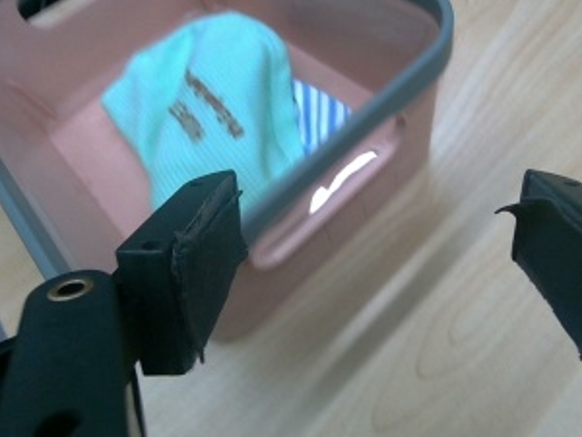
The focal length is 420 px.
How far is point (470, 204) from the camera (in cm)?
23.1
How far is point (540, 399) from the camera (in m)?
0.181
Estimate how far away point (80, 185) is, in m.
0.275
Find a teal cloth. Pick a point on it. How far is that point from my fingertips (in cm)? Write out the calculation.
Where the fingertips would meet: pixel (386, 211), depth ≈ 11.2 cm
Teal cloth: pixel (198, 101), depth ≈ 23.5 cm
Forward = object depth − fingertip depth = 23.5 − 11.2 = 12.3 cm
Right of the fingertips ≈ -9.4 cm
Down from the fingertips ≈ -5.9 cm
Total distance = √(forward² + right² + down²) = √(12.3² + (-9.4)² + (-5.9)²) = 16.6 cm
